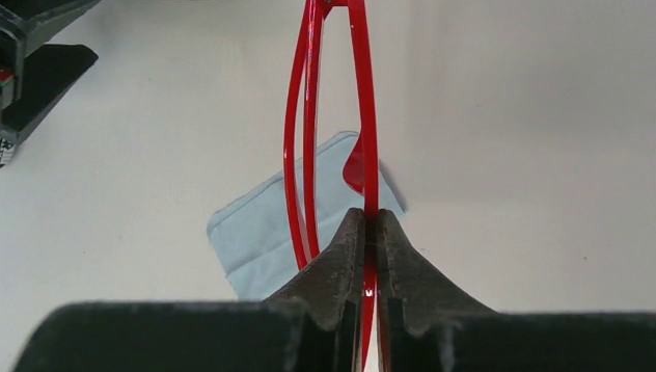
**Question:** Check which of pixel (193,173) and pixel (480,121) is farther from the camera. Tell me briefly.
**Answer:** Pixel (193,173).

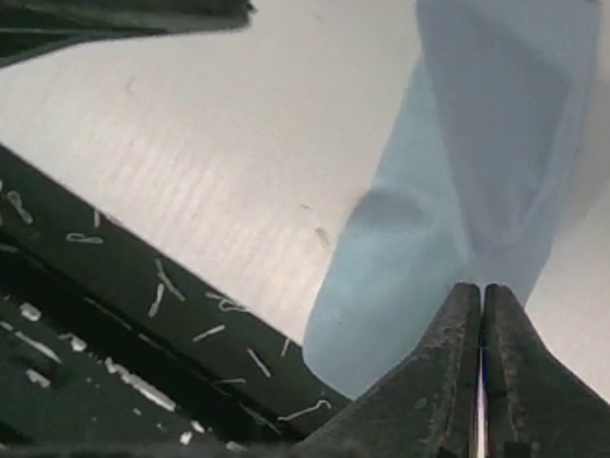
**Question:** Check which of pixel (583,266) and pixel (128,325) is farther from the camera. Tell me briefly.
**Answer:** Pixel (128,325).

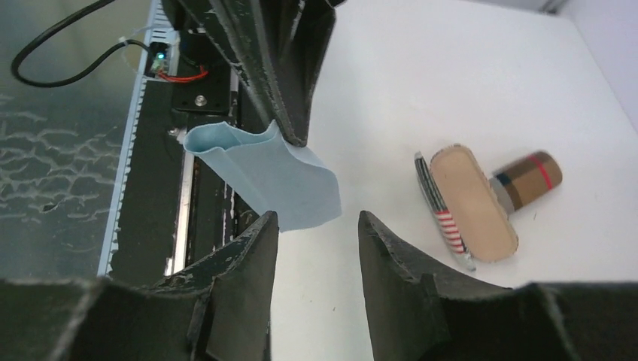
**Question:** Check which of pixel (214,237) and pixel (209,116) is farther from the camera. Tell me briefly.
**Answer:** Pixel (209,116).

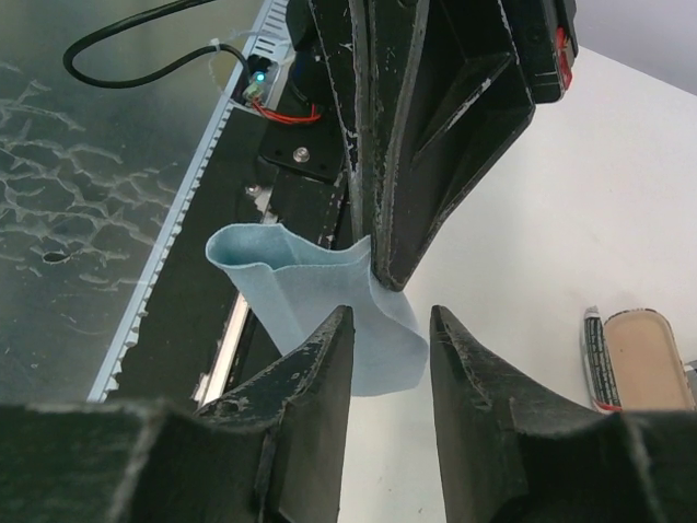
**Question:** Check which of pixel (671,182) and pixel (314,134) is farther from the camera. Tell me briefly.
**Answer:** Pixel (671,182).

